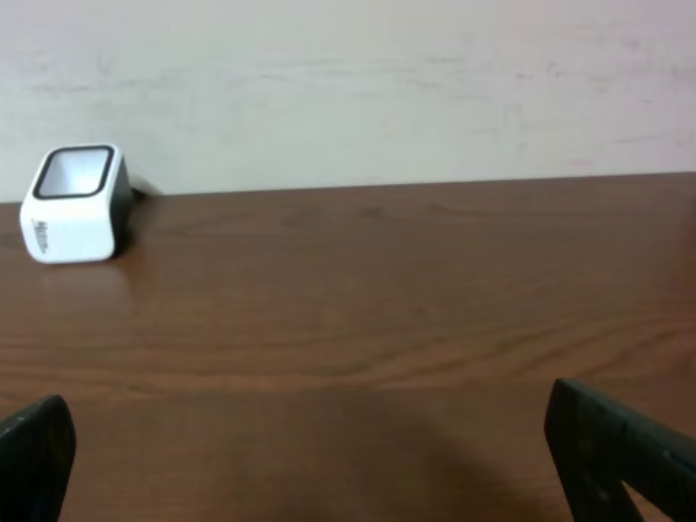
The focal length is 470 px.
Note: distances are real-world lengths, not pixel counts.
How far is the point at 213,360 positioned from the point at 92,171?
0.863ft

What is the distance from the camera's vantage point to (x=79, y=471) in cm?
25.7

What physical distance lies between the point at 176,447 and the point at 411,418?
0.146 metres

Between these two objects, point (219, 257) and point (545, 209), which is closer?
point (219, 257)

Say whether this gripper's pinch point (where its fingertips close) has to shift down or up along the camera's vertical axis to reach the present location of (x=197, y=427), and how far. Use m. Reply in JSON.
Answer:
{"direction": "down", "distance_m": 0.070}

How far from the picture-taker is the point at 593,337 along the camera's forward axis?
14.66 inches

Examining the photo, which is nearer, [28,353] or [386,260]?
[28,353]

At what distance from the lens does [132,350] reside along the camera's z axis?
0.344 metres

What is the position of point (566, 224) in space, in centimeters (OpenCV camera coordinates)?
(23.1, -4.0, 52.8)

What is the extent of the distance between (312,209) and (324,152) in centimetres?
8.0

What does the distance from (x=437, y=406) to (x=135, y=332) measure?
0.236 m

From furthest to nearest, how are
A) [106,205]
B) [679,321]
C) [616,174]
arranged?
[616,174] → [106,205] → [679,321]

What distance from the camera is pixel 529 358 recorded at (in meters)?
0.350

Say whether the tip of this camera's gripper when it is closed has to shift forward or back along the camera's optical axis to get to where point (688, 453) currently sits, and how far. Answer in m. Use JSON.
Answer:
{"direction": "back", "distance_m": 0.024}

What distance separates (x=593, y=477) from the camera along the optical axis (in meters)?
0.088

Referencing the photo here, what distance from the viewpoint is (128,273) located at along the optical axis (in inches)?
17.11

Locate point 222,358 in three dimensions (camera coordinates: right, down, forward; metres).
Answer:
(-0.093, 0.072, 0.340)

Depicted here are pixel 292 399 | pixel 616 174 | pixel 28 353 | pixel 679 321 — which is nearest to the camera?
pixel 292 399

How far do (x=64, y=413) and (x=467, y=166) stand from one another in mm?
587

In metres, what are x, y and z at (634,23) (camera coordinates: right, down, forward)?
(0.313, -0.262, 0.549)

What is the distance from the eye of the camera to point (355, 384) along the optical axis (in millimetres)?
323

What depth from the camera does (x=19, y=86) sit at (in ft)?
1.645

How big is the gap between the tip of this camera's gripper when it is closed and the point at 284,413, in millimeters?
216

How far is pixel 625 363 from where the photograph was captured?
1.144ft

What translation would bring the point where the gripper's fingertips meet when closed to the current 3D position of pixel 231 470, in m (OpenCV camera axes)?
(-0.057, 0.085, 0.169)

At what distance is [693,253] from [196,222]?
19.86 inches

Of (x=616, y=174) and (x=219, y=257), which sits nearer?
(x=219, y=257)
